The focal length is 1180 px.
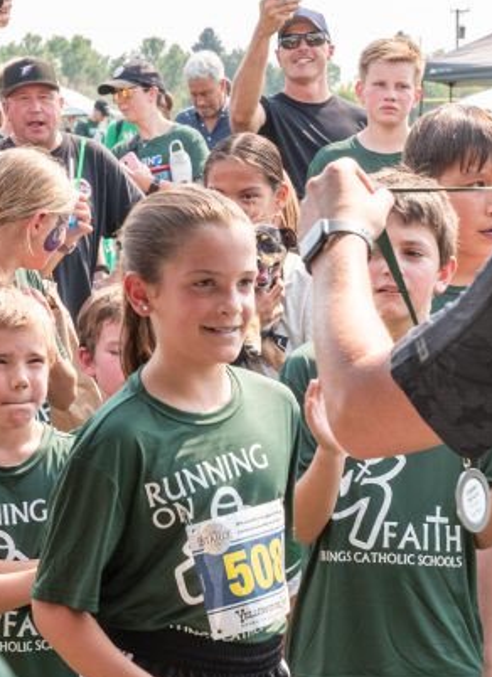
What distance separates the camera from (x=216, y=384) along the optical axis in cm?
276

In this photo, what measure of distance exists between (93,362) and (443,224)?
5.29 feet

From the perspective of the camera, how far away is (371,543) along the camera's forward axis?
117 inches

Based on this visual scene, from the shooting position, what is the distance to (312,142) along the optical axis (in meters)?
6.12

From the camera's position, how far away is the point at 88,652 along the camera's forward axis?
241cm

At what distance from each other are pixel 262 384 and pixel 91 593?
0.70 metres

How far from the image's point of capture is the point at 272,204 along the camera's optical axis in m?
4.66

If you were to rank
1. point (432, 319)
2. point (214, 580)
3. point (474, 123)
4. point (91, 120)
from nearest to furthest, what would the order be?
1. point (432, 319)
2. point (214, 580)
3. point (474, 123)
4. point (91, 120)

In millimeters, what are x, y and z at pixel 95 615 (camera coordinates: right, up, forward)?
(-321, -591, 2536)

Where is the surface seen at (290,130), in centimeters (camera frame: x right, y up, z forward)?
(23, 107, 610)

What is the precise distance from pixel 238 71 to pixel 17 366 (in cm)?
275

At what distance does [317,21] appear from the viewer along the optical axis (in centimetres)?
642

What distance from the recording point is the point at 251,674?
101 inches

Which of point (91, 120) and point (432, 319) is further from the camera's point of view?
point (91, 120)

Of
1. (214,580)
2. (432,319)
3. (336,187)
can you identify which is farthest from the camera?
(214,580)

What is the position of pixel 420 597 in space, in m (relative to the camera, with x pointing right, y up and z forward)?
(0.44, -0.65, 2.95)

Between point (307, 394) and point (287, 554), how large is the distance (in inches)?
18.2

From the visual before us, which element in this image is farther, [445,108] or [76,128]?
[76,128]

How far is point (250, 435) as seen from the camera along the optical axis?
107 inches

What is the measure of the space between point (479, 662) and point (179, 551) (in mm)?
924

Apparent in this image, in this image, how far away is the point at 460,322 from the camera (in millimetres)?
1432

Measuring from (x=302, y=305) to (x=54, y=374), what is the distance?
3.01 ft

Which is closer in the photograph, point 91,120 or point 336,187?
point 336,187
